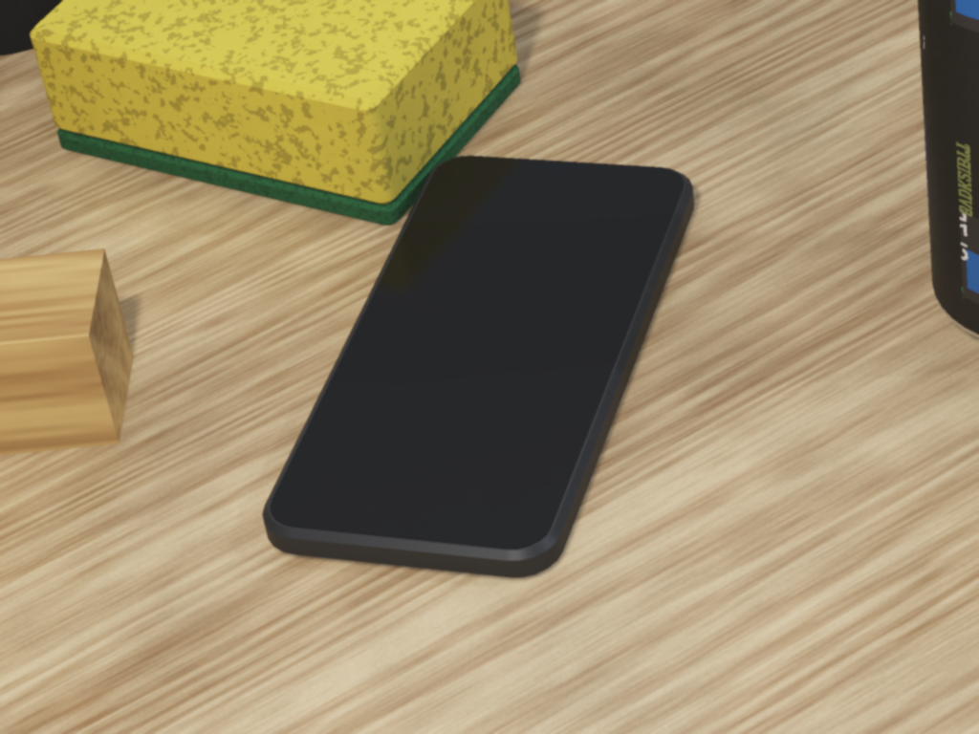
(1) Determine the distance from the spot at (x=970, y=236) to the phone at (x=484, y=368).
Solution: 11.5 cm
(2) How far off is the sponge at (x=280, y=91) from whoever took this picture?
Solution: 73.1 cm
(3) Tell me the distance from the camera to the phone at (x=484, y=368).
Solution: 68.2 cm
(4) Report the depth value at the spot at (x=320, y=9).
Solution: 75.4 cm
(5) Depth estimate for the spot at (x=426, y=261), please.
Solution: 71.6 cm
